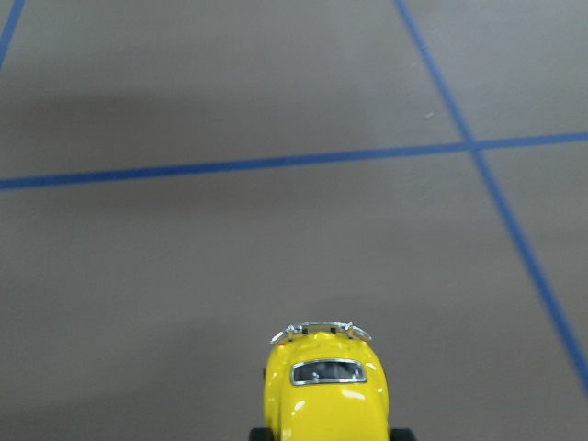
Nearer to camera: the spot at pixel (556, 186), or the spot at pixel (405, 289)?
A. the spot at pixel (556, 186)
B. the spot at pixel (405, 289)
B
Please tell me the depth of the spot at pixel (139, 283) as seen from the camera.
A. 27.5 centimeters
B. 18.9 centimeters
C. 8.9 centimeters
D. 13.0 centimeters
A
how far away is the spot at pixel (83, 271) from the camera in this shot
A. 18.1 centimeters
B. 65.0 centimeters
C. 27.7 centimeters
D. 42.4 centimeters
C
The spot at pixel (263, 310) — depth?
A. 27.1 centimeters
B. 14.3 centimeters
A
